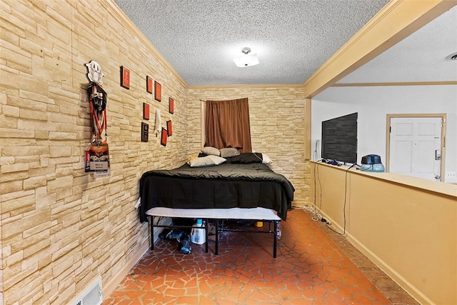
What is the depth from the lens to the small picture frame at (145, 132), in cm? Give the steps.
Edge pixels: (145, 122), (144, 142)
True span across the line of sight ≈ 21.6 cm
Apparent span = √((145 - 144)² + (142 - 122)²) = 20 px
Focal length ≈ 190 px
Depth = focal length × true span / apparent span = 190 × 21.6 / 20 = 205.2 cm
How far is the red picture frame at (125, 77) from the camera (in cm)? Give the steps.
Edge pixels: (125, 67), (125, 88)
True span across the line of sight ≈ 19.0 cm
Apparent span = 88 - 67 = 21 px
Depth = focal length × true span / apparent span = 190 × 19.0 / 21 = 171.9 cm
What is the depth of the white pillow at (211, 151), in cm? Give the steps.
Edge pixels: (201, 150), (219, 151)
True span across the line of sight ≈ 36.4 cm
Apparent span = √((219 - 201)² + (151 - 150)²) = 18 px
Depth = focal length × true span / apparent span = 190 × 36.4 / 18 = 384.2 cm
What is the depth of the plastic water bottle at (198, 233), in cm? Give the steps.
Edge pixels: (198, 218), (198, 244)
True span across the line of sight ≈ 31.6 cm
Apparent span = 244 - 218 = 26 px
Depth = focal length × true span / apparent span = 190 × 31.6 / 26 = 230.9 cm
